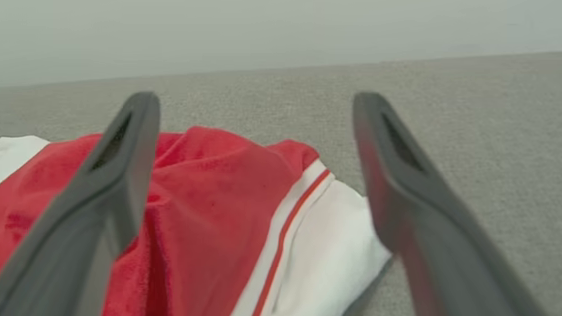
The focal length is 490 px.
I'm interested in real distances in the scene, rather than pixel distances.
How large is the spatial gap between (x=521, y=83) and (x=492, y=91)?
29 millimetres

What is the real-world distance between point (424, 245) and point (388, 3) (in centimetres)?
59.5

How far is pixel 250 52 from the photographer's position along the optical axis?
2.205 feet

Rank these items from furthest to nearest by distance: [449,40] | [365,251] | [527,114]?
[449,40], [527,114], [365,251]

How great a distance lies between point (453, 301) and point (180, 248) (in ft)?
0.464

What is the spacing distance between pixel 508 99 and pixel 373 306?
0.235 metres

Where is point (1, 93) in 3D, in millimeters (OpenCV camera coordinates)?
(-314, -71, 522)

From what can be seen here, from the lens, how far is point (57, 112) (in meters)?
0.454

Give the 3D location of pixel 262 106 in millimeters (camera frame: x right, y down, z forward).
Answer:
(-16, -45, 423)

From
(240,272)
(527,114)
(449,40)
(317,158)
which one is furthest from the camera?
(449,40)

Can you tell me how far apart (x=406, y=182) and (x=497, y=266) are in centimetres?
1.9

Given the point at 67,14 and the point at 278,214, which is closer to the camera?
the point at 278,214

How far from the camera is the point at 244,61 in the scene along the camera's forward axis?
0.680m

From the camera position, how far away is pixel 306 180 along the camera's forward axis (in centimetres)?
30.6

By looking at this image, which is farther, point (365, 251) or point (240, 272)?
point (365, 251)

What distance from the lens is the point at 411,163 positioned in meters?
0.090

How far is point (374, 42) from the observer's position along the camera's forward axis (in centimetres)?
65.2

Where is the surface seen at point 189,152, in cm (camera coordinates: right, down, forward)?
(-4.6, -0.3, 24.7)

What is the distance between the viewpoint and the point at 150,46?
2.222ft

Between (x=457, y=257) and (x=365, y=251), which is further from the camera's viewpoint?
(x=365, y=251)

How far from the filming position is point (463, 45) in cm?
64.6

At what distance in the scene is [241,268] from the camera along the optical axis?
223 mm

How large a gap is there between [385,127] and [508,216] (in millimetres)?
232
